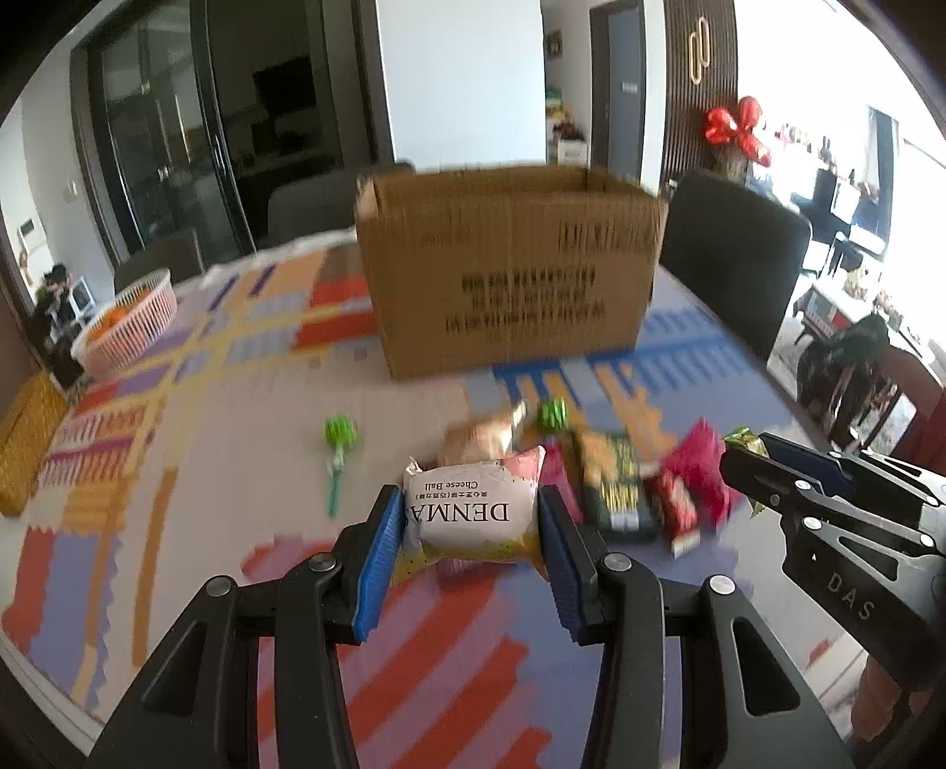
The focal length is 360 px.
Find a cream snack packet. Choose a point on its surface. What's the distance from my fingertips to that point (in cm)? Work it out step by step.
Where the fingertips would meet: at (468, 497), depth ≈ 13.1 cm
Cream snack packet: at (478, 511), depth ≈ 10.6 cm
Ahead = object depth - fingertip depth = 10.6 - 13.1 = -2.5 cm
Right of the fingertips ≈ 0.3 cm
Down from the fingertips ≈ -0.2 cm
Total distance = √(ahead² + right² + down²) = √((-2.5)² + 0.3² + (-0.2)²) = 2.5 cm
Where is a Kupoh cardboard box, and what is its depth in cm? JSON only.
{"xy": [501, 265], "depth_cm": 24.5}
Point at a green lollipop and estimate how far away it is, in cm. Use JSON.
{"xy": [340, 428], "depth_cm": 25.9}
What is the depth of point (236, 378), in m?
0.345
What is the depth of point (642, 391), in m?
0.293
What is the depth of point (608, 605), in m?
0.061
